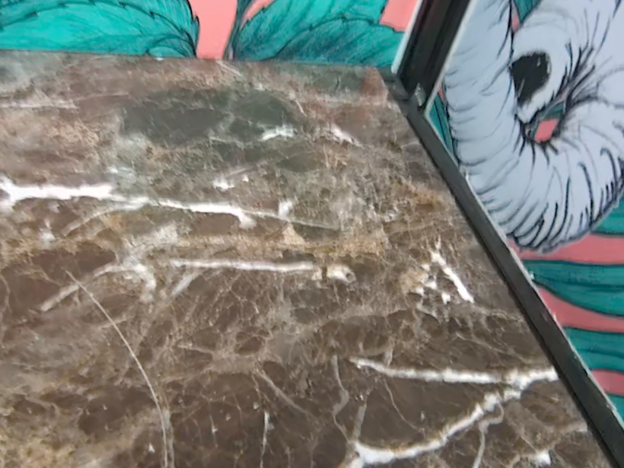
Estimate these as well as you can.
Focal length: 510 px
I need the actual distance from the surface at (69,101) to the surface at (361,321), not the on-screen one. Use centimetres. Answer in a sentence.
Answer:
In the real scene, the surface at (69,101) and the surface at (361,321) are separated by 24.4 cm, point to point.
which of the surface at (69,101) and the surface at (344,450) does the camera see from farther away
Answer in a sentence.
Answer:
Looking at the surface at (69,101) and the surface at (344,450), the one further back is the surface at (69,101).
With the surface at (610,155) as zero, what's the depth of the surface at (523,34)? Use centimetres. Answer in a sentence.
Answer:
Measured from the camera, the surface at (523,34) sits behind the surface at (610,155) by 7.5 cm.
The surface at (361,321) — depth? Use centimetres. Answer in a sentence.
Answer:
Seen from the camera, the surface at (361,321) lies at a depth of 28.1 cm.
Depth reading at the surface at (426,242)? Use centimetres. Answer in a sentence.
Answer:
Relative to the camera, the surface at (426,242) sits at a depth of 33.6 cm.
If I'm looking through this camera, how far away is the surface at (114,434)? Use centimetres. Answer in a sentence.
Answer:
The surface at (114,434) appears at a camera distance of 20.8 cm.
